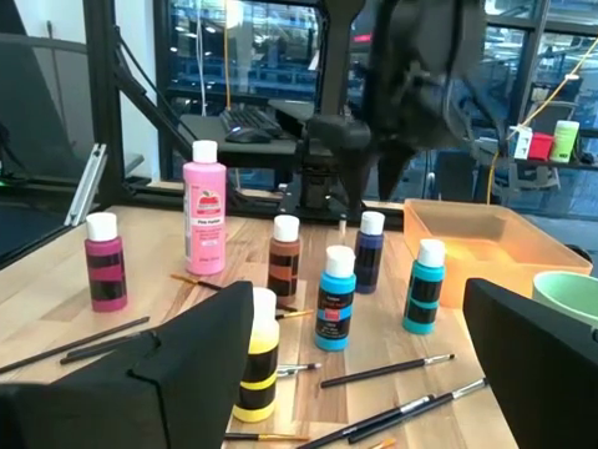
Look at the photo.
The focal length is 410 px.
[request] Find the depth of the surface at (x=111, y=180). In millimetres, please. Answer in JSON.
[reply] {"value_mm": 732}
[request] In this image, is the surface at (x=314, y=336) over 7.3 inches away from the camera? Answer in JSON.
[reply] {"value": true}
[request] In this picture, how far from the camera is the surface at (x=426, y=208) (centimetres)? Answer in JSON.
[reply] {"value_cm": 69.7}
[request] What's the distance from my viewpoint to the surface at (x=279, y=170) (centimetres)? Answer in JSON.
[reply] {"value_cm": 110.1}
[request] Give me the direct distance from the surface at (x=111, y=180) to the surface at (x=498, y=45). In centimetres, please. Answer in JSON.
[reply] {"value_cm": 361.5}
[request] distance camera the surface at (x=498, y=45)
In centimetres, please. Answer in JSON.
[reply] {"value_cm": 332.8}
